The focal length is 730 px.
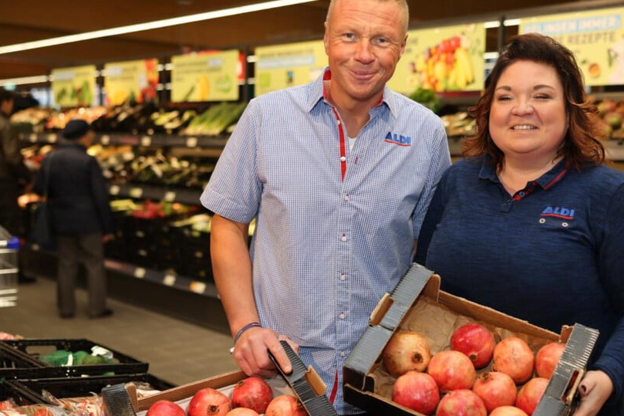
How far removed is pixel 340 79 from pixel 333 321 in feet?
2.09

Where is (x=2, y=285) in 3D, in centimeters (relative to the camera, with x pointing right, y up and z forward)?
(-167, -42, 393)

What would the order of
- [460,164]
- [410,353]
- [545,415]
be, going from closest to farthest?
[545,415] → [410,353] → [460,164]

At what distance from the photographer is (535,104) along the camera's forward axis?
5.63 feet

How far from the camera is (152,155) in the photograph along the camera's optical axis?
7.85m

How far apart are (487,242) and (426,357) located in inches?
12.7

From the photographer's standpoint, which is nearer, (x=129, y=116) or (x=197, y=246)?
(x=197, y=246)

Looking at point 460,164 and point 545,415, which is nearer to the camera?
point 545,415

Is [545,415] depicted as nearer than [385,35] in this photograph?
Yes

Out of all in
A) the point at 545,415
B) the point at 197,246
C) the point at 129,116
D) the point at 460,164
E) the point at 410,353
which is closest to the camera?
the point at 545,415

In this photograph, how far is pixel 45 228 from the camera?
6.57 m

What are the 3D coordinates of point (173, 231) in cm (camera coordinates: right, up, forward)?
(-125, -21, 659)

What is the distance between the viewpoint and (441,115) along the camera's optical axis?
205 inches

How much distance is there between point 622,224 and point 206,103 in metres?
6.05

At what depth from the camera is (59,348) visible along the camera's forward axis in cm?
296

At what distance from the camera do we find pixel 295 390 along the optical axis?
1561 millimetres

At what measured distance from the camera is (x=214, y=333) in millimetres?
6178

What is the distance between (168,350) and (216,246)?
381 centimetres

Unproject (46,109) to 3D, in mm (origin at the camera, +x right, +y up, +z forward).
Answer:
(-3600, 1329, 9884)

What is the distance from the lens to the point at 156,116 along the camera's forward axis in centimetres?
732

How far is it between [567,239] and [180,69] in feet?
19.8

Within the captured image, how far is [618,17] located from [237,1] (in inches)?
309

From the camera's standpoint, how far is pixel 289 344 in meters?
1.68
